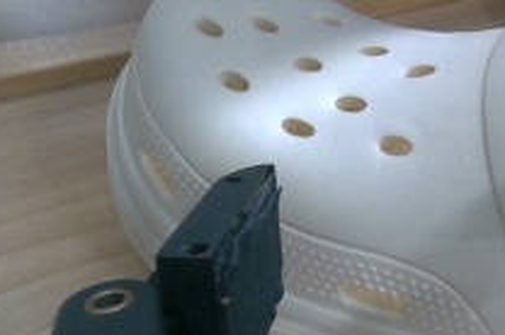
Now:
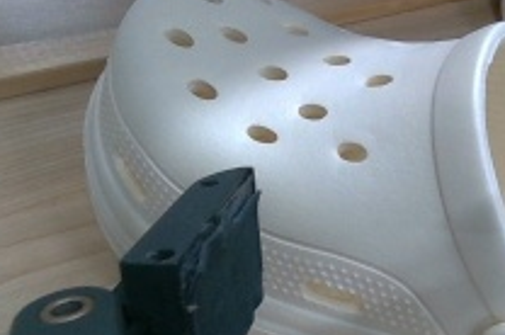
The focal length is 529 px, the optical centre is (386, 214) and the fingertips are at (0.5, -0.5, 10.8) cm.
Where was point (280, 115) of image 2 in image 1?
[316, 107]
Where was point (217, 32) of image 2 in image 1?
[247, 22]
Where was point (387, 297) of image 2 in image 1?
[432, 300]
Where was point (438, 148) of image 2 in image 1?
[490, 141]
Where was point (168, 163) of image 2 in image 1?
[198, 158]
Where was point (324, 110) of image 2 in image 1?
[363, 102]
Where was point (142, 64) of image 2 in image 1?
[169, 54]
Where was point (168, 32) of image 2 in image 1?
[197, 22]
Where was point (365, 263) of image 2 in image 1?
[409, 264]
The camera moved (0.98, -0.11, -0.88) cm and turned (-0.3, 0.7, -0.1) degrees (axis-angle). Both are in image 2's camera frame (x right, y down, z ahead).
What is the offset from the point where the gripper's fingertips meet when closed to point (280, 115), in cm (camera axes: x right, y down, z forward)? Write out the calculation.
In image 1: (316, 107)
Lens distortion: small
Corrected for the turn = (316, 107) rotated by (0.3, -0.7, 0.1) degrees = (310, 104)
Parallax in x = 310 - 280 = 30 px
Pixels from centre = 310 - 386 = -76 px
Depth = (focal length × move right - pixels from centre × move ahead) / parallax = (529 × 0.98 - (-76) × (-0.88)) / 30 = (518.42 - 66.88) / 30 = 451.54 / 30 = 15.1 cm
Right of the camera = (x - centre x) × depth / focal length = (280 - 386) × 15.1 / 529 = -3.0 cm
Down from the camera = (y - centre y) × depth / focal length = (115 - 214) × 15.1 / 529 = -2.8 cm
Offset = (right, down, depth) - fingertips = (-3.0, -2.8, 15.1) - (0.5, -0.5, 10.8) = (-3.5, -2.3, 4.3) cm
If I closed now, would that point be between the fingertips? no
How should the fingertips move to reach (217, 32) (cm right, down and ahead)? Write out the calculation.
In image 1: (247, 22)
Lens distortion: small
Corrected for the turn = (247, 22) rotated by (0.3, -0.7, 0.1) degrees = (240, 18)
Parallax in x = 240 - 217 = 23 px
Pixels from centre = 240 - 386 = -146 px
Depth = (focal length × move right - pixels from centre × move ahead) / parallax = (529 × 0.98 - (-146) × (-0.88)) / 23 = (518.42 - 128.48) / 23 = 389.94 / 23 = 17.0 cm
Right of the camera = (x - centre x) × depth / focal length = (217 - 386) × 17.0 / 529 = -5.4 cm
Down from the camera = (y - centre y) × depth / focal length = (32 - 214) × 17.0 / 529 = -5.8 cm
Offset = (right, down, depth) - fingertips = (-5.4, -5.8, 17.0) - (0.5, -0.5, 10.8) = (-5.9, -5.3, 6.2) cm
If I closed now, would that point be between the fingertips? no
